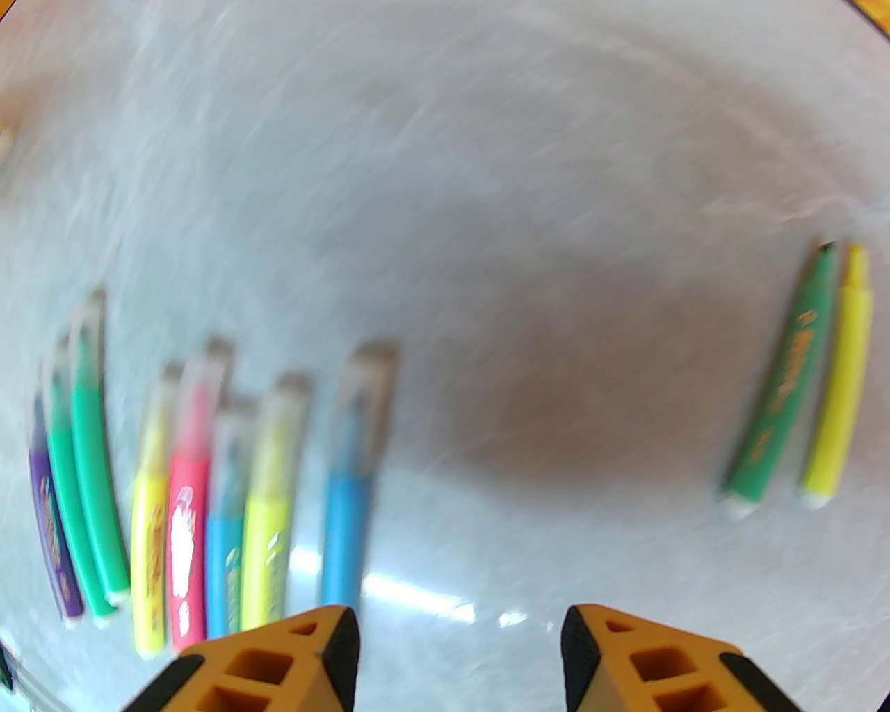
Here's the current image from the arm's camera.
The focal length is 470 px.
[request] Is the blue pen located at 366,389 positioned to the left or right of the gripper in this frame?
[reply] left
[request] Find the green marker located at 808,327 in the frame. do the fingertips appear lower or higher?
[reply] lower
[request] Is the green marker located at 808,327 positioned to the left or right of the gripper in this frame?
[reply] right
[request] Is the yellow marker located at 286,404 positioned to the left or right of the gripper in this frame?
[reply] left
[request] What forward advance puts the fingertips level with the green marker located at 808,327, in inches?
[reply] 3.1 in
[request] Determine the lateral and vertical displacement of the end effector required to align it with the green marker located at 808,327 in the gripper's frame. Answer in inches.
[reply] right by 5.5 in, up by 1.5 in
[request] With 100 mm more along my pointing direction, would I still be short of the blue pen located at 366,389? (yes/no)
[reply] no
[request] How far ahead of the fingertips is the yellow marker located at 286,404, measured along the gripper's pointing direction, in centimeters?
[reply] 7.7 cm
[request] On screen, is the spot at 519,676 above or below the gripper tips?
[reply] below
